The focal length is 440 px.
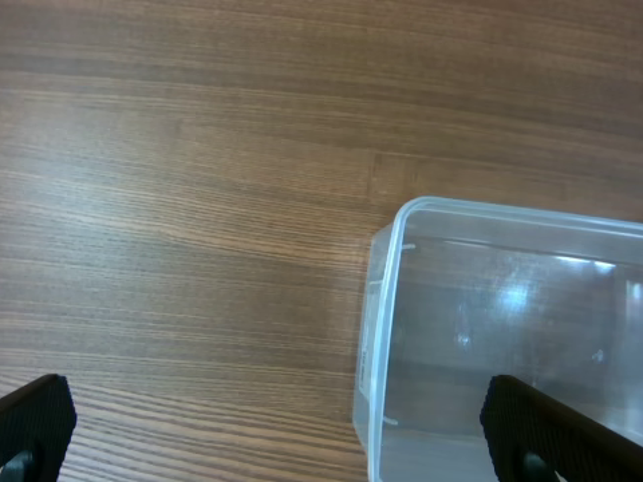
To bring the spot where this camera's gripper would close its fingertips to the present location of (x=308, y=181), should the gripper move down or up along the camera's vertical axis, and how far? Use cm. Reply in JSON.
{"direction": "up", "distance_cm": 8.3}

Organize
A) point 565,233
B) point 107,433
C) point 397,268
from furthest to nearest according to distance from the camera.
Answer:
point 565,233
point 107,433
point 397,268

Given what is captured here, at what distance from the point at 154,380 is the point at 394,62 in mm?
330

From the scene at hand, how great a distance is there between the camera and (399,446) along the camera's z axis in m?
0.353

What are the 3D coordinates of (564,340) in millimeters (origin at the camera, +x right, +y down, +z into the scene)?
(202, 84, 380)

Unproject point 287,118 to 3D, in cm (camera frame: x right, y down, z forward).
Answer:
(-2.9, -10.2, 36.2)

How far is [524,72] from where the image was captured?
15.60 inches

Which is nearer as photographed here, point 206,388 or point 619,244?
point 206,388

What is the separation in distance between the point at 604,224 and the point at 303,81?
243 millimetres

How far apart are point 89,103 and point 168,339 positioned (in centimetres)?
20.3

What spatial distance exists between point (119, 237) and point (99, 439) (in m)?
0.158

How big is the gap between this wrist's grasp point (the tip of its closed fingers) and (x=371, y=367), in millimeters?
208

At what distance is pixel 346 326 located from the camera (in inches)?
13.96

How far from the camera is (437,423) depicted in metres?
0.359

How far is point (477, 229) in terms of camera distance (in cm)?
37.0

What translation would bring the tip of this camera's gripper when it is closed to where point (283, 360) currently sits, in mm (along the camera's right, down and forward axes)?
(-21, 61, 250)

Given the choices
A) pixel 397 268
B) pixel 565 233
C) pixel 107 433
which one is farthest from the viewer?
pixel 565 233

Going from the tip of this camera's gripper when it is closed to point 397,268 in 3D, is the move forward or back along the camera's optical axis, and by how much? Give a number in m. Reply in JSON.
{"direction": "forward", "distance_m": 0.171}

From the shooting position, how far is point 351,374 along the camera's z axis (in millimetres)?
352

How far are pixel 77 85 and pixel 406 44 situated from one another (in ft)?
0.919

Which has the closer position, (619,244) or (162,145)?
(162,145)

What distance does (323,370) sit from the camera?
349 millimetres

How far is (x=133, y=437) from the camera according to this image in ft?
1.061

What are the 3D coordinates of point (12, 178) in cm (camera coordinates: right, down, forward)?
(-24.7, -5.0, 32.6)

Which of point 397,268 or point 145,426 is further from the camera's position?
point 145,426

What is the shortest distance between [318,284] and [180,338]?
0.118 metres

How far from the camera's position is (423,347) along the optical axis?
36.2 centimetres
